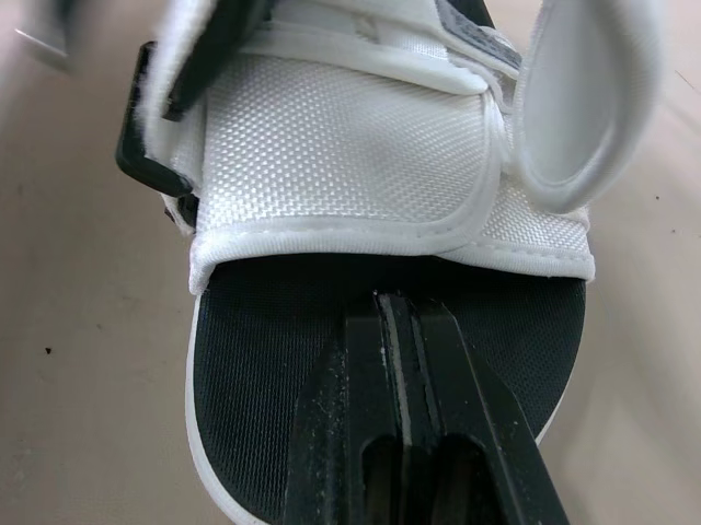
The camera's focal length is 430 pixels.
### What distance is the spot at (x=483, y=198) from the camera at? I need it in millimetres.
101mm.

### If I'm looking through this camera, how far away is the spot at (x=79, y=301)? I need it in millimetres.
108mm.

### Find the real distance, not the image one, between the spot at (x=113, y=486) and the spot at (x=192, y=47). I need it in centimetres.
8.8cm.

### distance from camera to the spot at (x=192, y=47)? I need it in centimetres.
7.2cm.

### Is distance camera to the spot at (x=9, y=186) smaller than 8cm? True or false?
False.

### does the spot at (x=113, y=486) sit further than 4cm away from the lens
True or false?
True.

